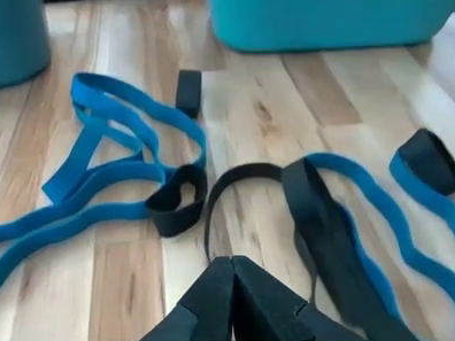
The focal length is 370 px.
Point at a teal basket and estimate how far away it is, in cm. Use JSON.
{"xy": [257, 24], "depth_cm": 35.7}
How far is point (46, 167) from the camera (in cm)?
29.1
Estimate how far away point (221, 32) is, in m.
0.384
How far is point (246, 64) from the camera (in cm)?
37.4
